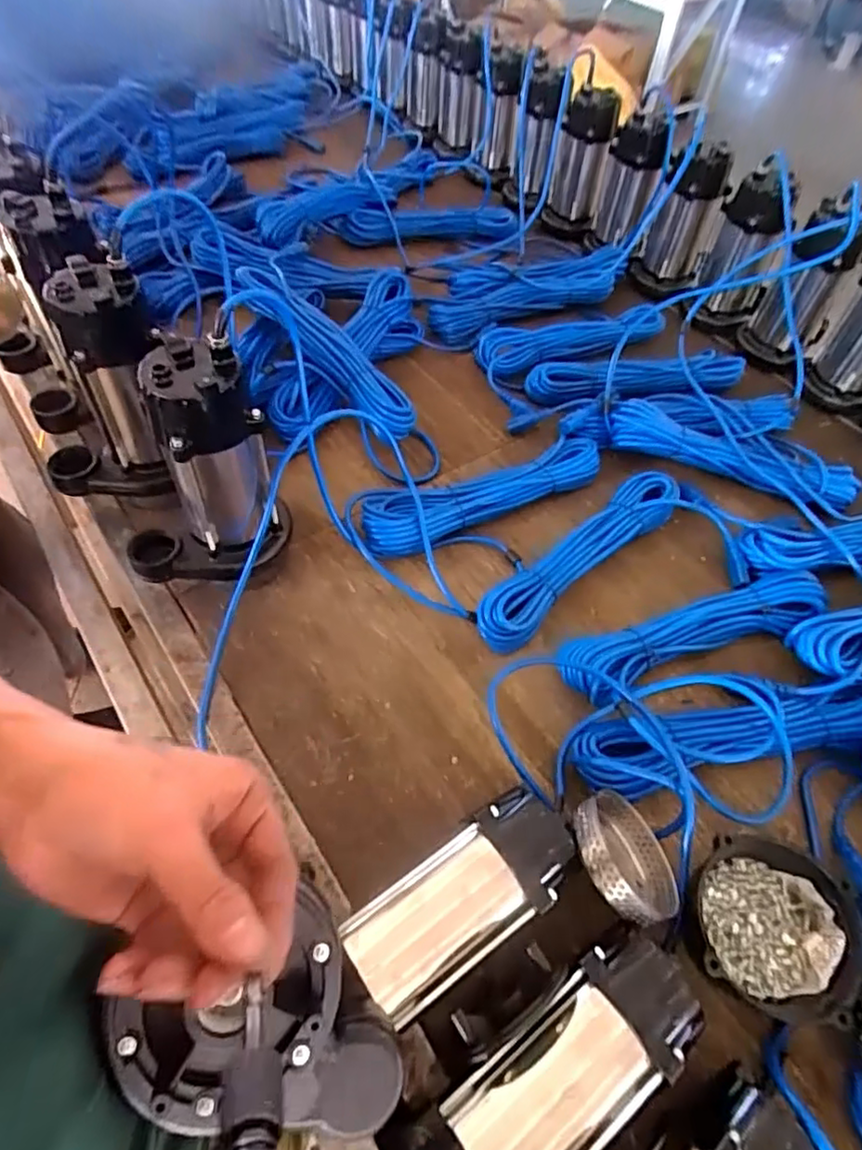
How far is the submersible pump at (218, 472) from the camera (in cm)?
60.0
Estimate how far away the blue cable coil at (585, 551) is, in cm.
74.1
